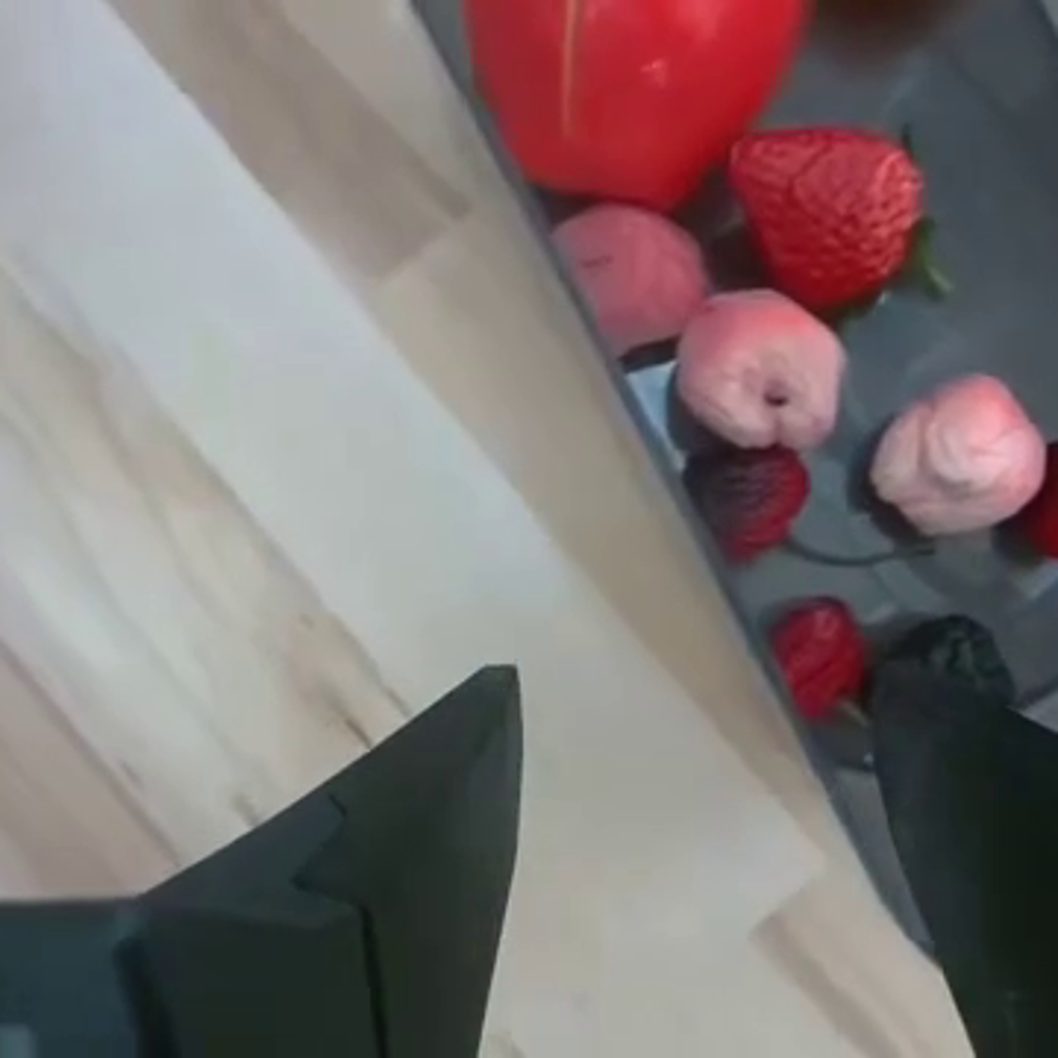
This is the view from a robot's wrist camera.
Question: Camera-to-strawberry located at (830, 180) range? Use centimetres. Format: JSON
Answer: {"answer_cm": 16.6}

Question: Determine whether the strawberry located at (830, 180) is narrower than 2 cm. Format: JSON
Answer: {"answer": false}

